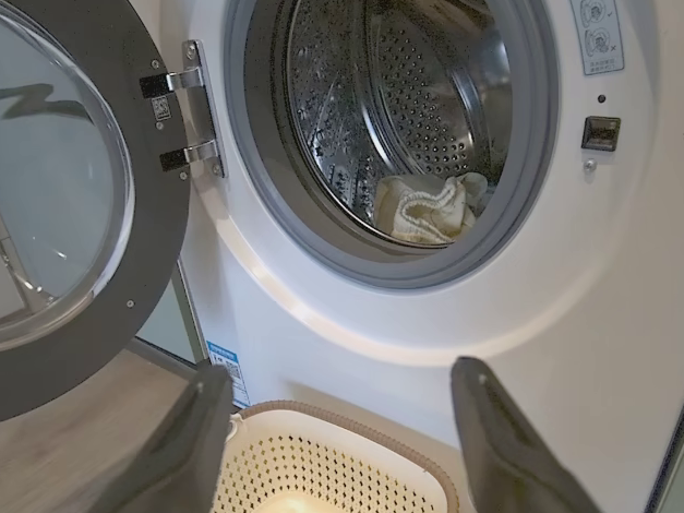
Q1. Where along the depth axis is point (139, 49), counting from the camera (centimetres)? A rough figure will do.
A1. 50 centimeters.

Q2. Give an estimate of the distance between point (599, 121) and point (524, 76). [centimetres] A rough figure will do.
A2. 6 centimeters.

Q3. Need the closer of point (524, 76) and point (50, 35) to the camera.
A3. Point (524, 76).

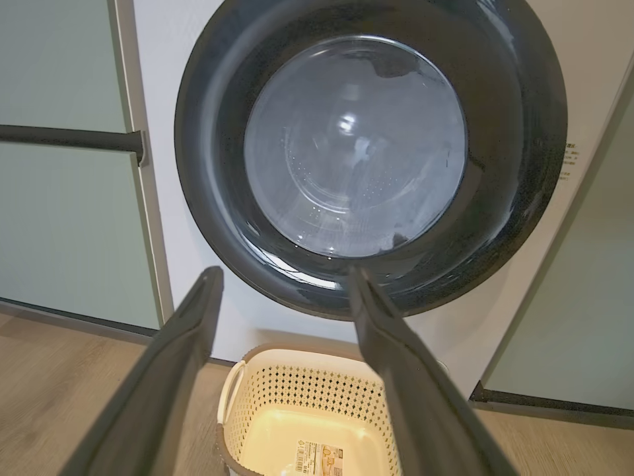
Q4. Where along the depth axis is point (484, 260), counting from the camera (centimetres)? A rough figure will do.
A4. 43 centimeters.

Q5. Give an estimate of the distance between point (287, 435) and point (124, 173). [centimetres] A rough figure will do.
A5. 53 centimeters.

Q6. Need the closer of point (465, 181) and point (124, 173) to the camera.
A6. Point (465, 181).

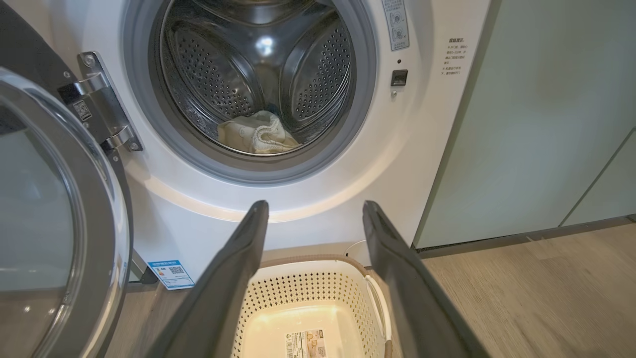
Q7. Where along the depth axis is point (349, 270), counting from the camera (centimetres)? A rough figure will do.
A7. 49 centimeters.

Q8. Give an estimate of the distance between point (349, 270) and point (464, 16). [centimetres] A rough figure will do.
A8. 45 centimeters.

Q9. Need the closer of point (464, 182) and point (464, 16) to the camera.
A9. Point (464, 16).

